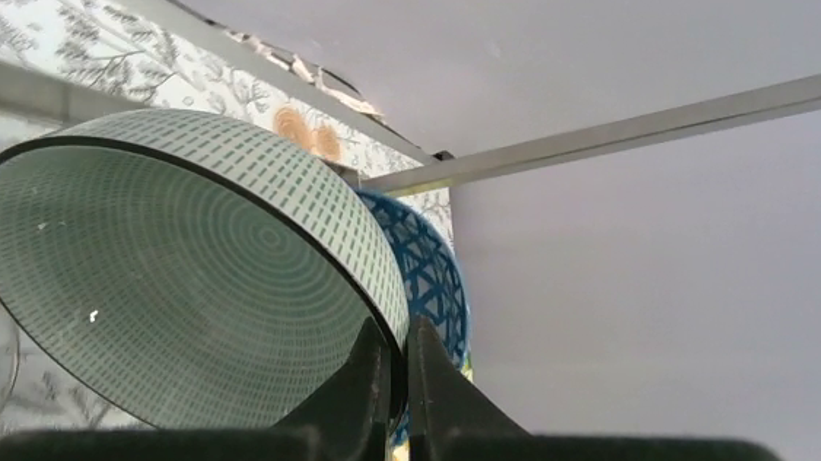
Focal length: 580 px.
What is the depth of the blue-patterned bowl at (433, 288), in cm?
24.6
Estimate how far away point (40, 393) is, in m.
0.22
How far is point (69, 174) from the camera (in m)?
0.14
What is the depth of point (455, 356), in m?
0.23
